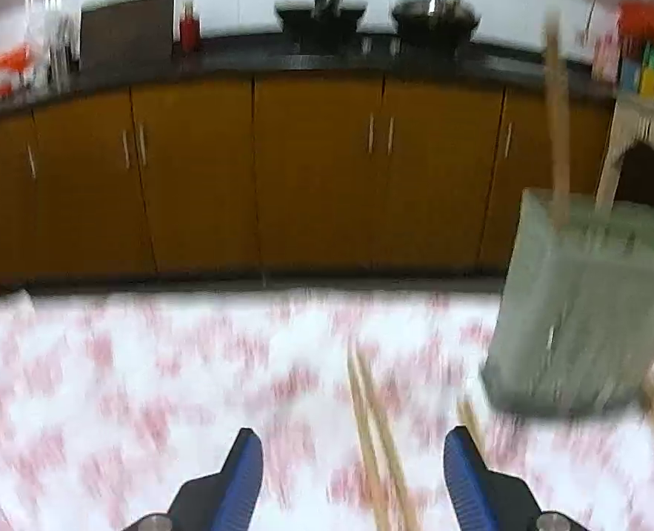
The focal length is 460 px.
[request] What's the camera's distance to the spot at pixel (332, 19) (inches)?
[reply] 51.9 in or so.
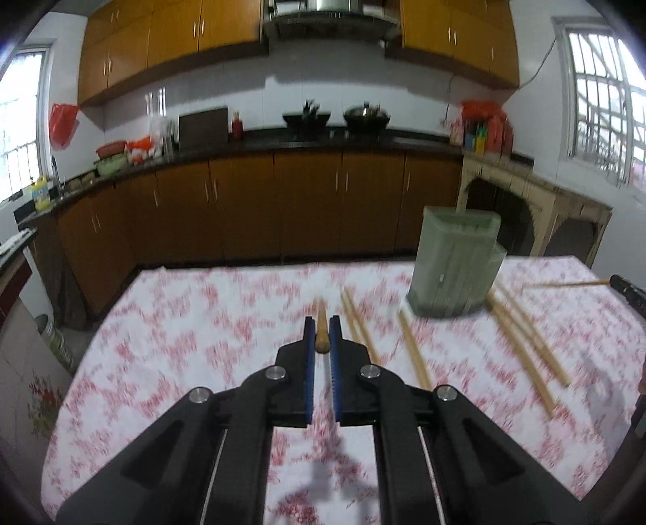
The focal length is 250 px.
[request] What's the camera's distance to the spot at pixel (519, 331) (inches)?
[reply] 11.4 in or so.
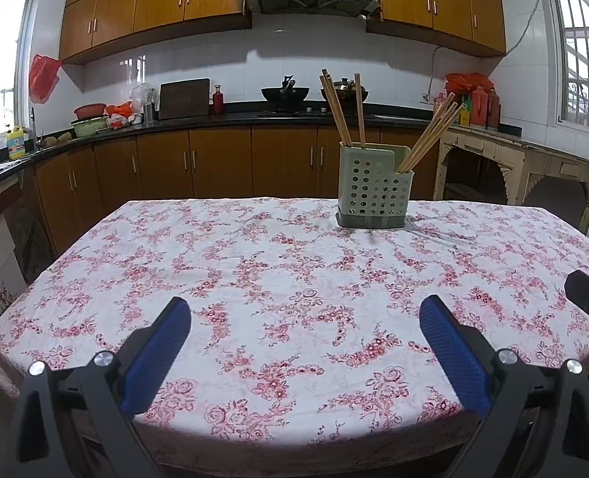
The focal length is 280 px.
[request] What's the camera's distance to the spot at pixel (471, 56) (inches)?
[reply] 66.3 in or so.
